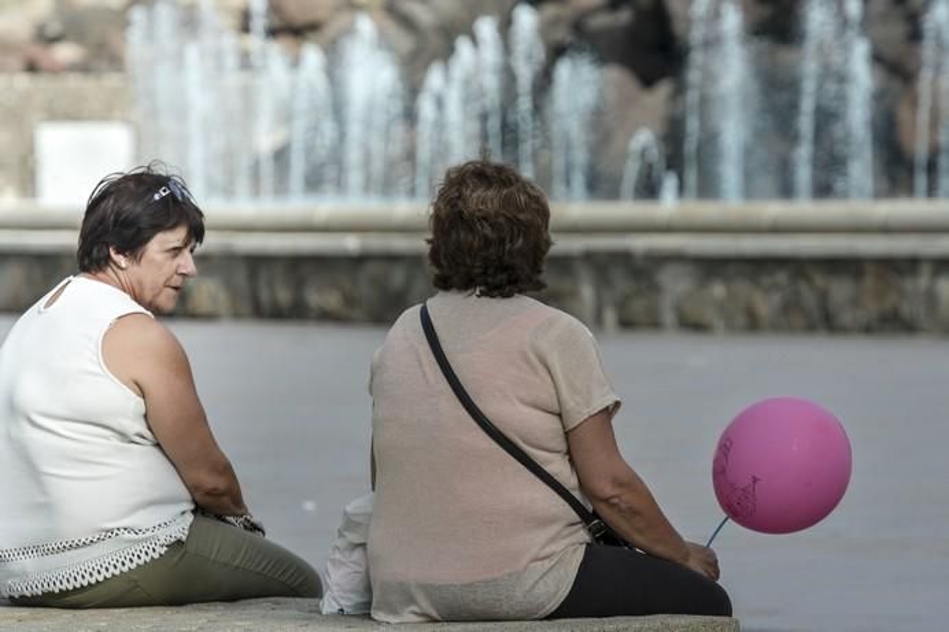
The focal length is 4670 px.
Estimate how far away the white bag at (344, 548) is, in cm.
821.9
